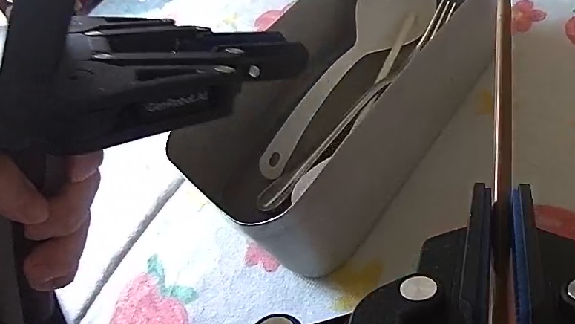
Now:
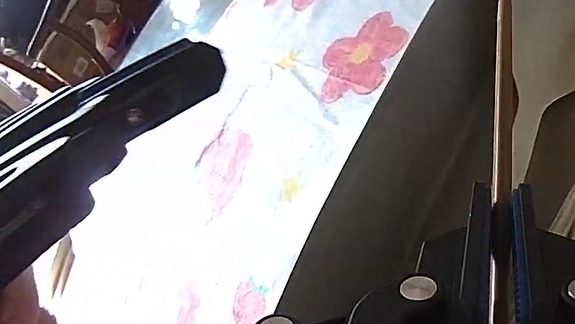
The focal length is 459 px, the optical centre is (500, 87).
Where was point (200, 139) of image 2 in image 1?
hidden
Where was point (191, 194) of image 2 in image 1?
hidden
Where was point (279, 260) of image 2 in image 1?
hidden
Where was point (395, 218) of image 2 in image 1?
[265, 98]
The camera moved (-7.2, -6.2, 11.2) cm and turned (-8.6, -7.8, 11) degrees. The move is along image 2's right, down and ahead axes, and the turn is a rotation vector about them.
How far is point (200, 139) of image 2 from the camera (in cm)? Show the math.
Match in image 1: hidden, so can't triangulate
Depth by eye ≈ 31.2 cm
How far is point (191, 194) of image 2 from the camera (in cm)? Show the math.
Match in image 1: hidden, so can't triangulate
Depth by eye ≈ 27.9 cm
